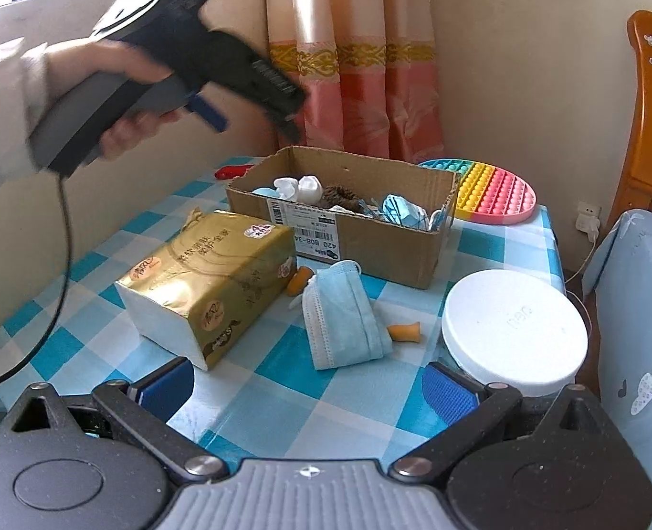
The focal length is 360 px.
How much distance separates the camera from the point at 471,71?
0.940m

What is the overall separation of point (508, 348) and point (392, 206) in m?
0.233

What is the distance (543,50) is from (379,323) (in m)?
1.078

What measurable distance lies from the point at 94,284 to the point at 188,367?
329 millimetres

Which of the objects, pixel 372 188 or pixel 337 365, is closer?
pixel 337 365

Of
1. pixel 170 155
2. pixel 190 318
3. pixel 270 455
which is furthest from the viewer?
pixel 170 155

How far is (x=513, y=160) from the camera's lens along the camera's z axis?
1.041 meters

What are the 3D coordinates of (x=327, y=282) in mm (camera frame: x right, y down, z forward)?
(1, 14, 284)

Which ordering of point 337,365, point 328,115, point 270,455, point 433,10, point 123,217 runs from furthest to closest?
point 433,10 > point 328,115 > point 123,217 > point 337,365 > point 270,455

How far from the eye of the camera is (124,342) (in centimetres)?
28.3

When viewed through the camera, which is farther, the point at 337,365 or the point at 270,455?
the point at 337,365

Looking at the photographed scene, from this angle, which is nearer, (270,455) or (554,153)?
(270,455)

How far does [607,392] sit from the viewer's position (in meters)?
0.589

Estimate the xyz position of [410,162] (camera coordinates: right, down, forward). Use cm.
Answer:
(22.1, -26.8, 88.3)

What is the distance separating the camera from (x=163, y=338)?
0.860 feet

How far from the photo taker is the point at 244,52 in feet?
0.649

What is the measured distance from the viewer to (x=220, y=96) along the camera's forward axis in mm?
588

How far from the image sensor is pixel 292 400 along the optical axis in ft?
0.778

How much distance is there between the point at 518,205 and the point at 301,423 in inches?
16.39

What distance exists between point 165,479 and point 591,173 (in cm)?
130.6

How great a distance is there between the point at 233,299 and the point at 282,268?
0.066m

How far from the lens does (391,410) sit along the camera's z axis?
0.746 ft

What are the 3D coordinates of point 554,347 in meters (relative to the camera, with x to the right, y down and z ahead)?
(0.134, 0.046, 0.172)
